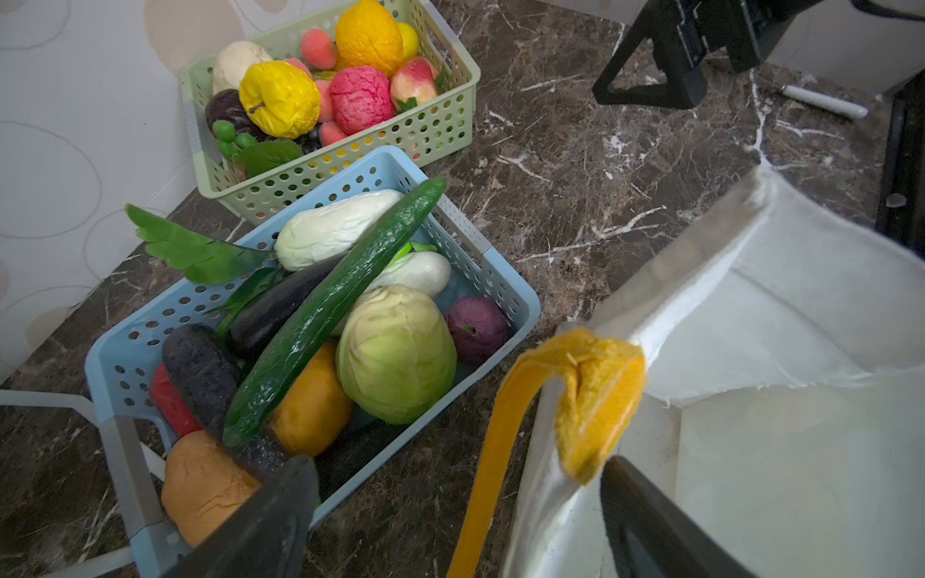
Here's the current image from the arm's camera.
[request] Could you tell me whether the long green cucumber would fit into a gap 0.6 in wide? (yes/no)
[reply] no
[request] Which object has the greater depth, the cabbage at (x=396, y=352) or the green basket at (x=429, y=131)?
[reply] The green basket is further.
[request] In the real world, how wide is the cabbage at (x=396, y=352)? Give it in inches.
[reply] roughly 3.3 in
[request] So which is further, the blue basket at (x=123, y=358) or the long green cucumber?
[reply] The blue basket is farther.
